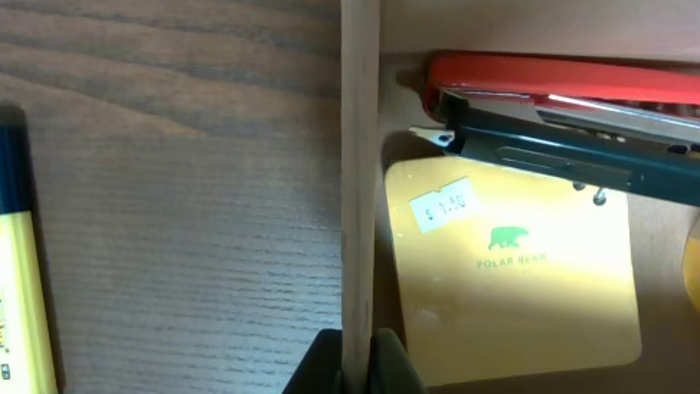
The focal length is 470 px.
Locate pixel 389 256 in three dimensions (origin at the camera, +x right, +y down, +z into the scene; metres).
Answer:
(0.014, 0.020, 0.161)

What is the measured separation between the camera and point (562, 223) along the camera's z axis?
15.4 cm

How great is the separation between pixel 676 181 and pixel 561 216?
0.03 m

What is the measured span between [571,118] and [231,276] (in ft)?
0.43

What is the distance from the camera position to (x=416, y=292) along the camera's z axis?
0.531 feet

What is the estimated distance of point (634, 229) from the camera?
0.16m

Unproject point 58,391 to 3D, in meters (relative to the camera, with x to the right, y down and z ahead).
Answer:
(-0.116, 0.077, 0.186)

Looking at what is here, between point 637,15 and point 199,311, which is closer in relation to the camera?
point 637,15

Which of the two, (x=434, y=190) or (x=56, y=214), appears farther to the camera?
(x=56, y=214)

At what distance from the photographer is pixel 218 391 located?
7.22 inches

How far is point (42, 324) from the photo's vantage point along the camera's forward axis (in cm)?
17.8

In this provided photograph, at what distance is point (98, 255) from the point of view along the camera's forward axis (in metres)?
0.18

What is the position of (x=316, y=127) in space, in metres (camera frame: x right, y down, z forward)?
(-0.012, -0.026, 0.172)

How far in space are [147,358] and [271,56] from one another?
12.6 centimetres

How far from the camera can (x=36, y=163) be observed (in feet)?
0.59

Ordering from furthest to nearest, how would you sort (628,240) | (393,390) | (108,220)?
1. (108,220)
2. (628,240)
3. (393,390)

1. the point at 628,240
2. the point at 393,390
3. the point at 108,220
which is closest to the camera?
the point at 393,390

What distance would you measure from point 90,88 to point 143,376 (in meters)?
0.11

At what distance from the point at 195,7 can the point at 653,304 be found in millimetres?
197

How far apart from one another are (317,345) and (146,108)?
12.9 centimetres

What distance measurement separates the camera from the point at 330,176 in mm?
173

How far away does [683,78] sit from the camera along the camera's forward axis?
145mm
